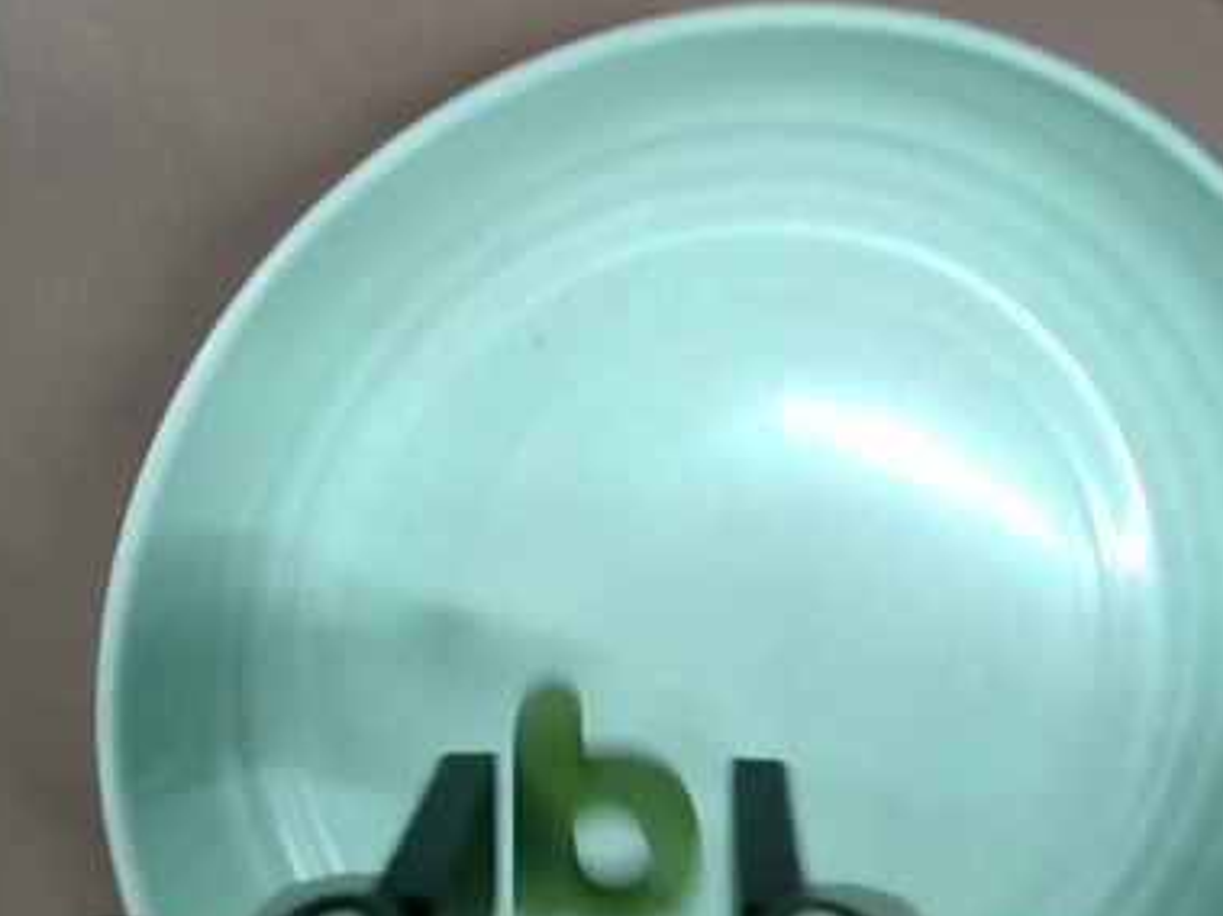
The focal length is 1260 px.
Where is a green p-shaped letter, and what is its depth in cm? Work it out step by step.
Location: (569, 785)
Opposite edges: (514, 804), (692, 804)
Apparent span = 692 - 514 = 178 px
Real span ≈ 2.2 cm
Distance from the camera = focal length × real span / apparent span = 1260 × 2.2 / 178 = 15.6 cm
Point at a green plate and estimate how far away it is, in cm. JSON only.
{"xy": [805, 382], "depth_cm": 20.1}
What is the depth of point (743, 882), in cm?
12.9
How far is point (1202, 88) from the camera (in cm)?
21.8
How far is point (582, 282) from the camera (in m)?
0.192
